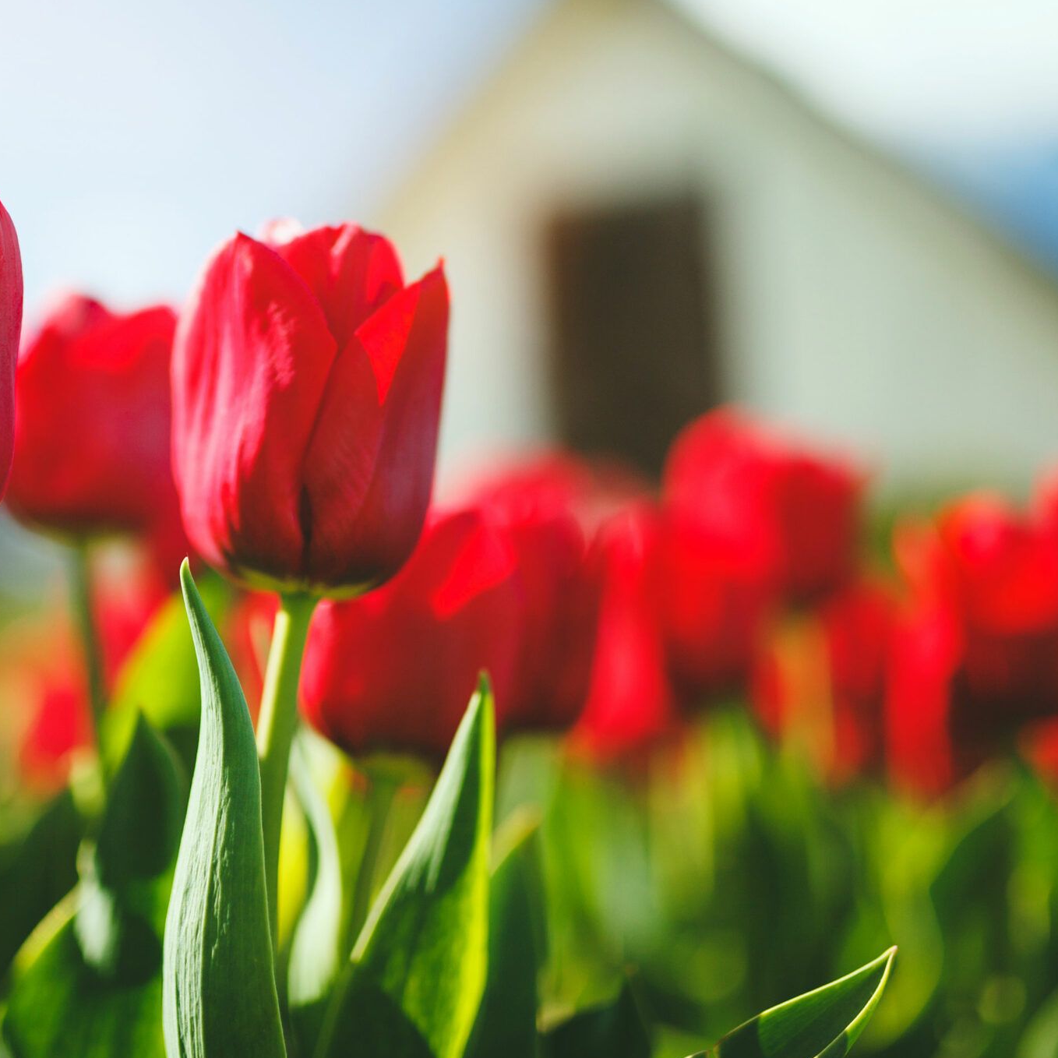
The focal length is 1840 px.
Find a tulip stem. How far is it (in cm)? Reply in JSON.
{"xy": [280, 724], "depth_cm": 34.6}
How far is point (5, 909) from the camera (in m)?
0.383
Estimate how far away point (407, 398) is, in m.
0.335
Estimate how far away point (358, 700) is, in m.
0.381
